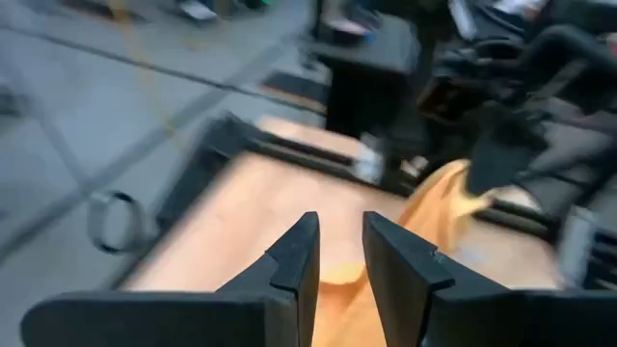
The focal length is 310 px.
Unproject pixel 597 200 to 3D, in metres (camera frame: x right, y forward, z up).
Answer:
(0.552, 0.596, -0.045)

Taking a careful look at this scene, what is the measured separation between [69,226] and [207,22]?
351.4cm

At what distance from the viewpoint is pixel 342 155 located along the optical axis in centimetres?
81.5

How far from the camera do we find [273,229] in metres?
0.624

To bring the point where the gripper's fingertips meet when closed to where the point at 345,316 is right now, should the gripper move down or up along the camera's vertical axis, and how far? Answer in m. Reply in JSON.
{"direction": "down", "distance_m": 0.192}

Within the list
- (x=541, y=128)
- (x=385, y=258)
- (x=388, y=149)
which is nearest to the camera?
(x=385, y=258)

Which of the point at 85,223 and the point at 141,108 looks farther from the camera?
the point at 141,108

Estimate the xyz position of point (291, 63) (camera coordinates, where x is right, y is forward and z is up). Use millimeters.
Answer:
(-218, 3478, 1268)

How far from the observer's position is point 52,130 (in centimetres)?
219.0

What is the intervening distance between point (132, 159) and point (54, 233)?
648mm

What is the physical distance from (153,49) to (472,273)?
4.006 metres

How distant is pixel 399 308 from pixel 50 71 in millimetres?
3746

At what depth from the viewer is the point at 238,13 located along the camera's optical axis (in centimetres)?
458.7

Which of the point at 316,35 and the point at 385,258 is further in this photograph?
the point at 316,35

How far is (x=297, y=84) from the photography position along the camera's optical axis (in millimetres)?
3099

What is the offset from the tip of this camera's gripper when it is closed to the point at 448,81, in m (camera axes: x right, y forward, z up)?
(0.114, 0.169, 0.105)

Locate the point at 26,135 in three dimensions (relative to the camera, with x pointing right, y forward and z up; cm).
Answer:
(-196.0, 212.5, 28.4)

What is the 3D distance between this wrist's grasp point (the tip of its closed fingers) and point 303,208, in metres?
0.571

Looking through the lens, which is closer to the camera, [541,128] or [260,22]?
[541,128]

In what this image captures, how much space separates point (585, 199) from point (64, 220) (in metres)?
2.115

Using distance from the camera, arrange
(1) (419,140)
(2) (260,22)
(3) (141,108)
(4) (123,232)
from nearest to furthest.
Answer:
(1) (419,140) < (4) (123,232) < (3) (141,108) < (2) (260,22)

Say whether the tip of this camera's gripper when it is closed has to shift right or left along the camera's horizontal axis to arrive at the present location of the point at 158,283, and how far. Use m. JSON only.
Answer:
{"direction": "left", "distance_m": 0.261}

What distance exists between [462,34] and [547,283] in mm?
507

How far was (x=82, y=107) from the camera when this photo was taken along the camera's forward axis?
8.024ft

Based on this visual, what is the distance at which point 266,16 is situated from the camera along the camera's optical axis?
15.216 ft

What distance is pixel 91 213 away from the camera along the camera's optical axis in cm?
164.3

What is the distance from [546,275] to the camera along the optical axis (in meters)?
0.617
